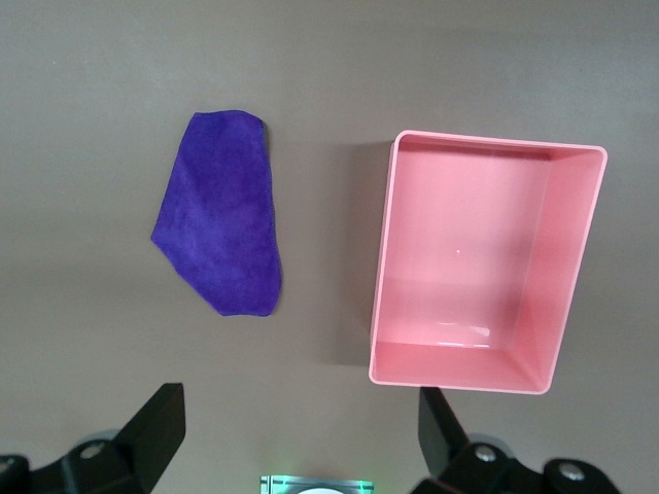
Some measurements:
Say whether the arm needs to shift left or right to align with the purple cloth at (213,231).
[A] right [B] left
B
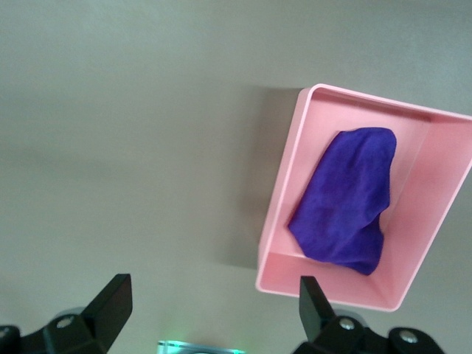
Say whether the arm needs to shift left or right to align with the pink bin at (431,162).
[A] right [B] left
A
